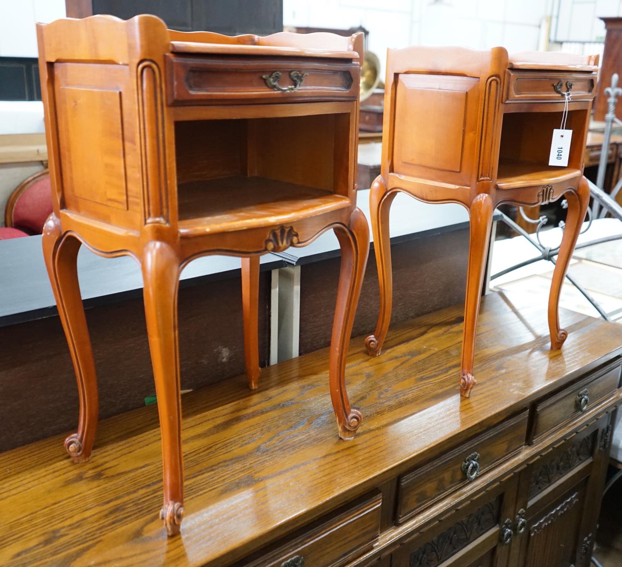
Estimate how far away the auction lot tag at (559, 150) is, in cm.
151.2
